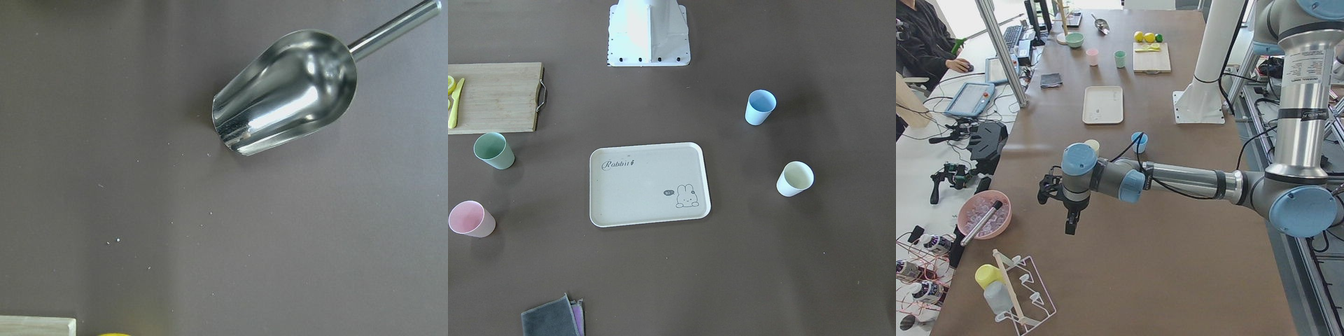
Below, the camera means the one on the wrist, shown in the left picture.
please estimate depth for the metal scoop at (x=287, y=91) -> 0.327m
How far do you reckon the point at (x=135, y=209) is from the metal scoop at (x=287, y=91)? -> 0.201m
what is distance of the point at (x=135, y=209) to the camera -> 0.345m
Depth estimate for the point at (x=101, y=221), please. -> 0.343m
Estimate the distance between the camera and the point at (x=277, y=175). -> 0.351m
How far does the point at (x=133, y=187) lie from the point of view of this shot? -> 0.345m
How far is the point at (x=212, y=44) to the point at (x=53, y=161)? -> 0.210m
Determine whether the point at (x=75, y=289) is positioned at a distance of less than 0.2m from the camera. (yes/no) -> no
